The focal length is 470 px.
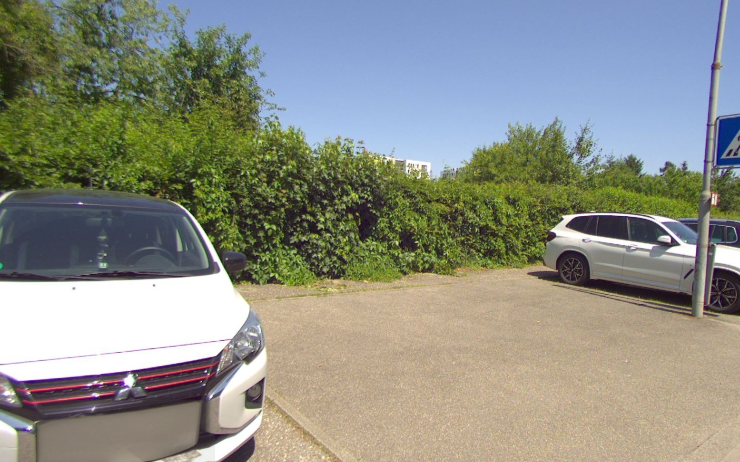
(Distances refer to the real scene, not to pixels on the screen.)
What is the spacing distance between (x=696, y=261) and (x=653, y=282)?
1.03 meters

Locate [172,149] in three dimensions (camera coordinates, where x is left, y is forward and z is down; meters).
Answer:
(2.91, 7.15, -1.16)

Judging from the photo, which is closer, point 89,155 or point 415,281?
point 89,155

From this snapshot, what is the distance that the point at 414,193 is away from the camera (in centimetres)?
1063

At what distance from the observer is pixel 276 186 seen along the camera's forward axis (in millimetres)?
8158

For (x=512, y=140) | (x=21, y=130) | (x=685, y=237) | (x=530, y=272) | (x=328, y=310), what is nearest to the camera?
(x=328, y=310)

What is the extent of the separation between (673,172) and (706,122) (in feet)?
71.5

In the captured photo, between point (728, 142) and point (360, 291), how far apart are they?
6.34m

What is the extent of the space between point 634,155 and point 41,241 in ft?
286

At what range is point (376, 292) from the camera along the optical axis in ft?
25.8

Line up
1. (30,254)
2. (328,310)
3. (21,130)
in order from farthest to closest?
(21,130)
(328,310)
(30,254)

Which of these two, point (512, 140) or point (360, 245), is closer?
point (360, 245)

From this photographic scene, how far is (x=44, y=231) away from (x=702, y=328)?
819cm

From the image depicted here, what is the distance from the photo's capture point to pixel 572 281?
34.6 feet

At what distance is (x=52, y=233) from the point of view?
12.9 ft

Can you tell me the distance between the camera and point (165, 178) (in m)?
7.20

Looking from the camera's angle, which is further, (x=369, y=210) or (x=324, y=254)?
(x=369, y=210)

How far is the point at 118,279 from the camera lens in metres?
2.80

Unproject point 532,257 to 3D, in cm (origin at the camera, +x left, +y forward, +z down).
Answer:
(-481, 1378, 77)

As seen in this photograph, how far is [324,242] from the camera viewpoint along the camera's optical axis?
8.77 meters

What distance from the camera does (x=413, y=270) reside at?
10506 millimetres

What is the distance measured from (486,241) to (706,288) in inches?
216

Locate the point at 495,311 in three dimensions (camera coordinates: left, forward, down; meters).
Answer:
(-1.91, 7.06, 1.17)
